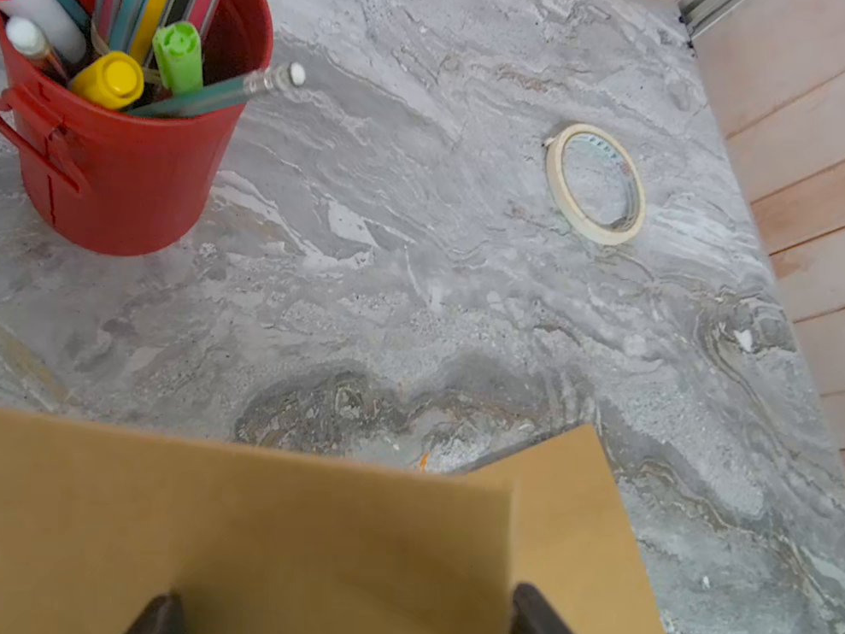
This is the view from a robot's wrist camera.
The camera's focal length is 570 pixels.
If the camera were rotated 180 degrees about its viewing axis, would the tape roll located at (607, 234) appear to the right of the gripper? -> No
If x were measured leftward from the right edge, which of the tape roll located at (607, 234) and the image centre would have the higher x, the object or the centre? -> The centre
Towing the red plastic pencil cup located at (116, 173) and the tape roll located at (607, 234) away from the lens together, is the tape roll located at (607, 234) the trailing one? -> No
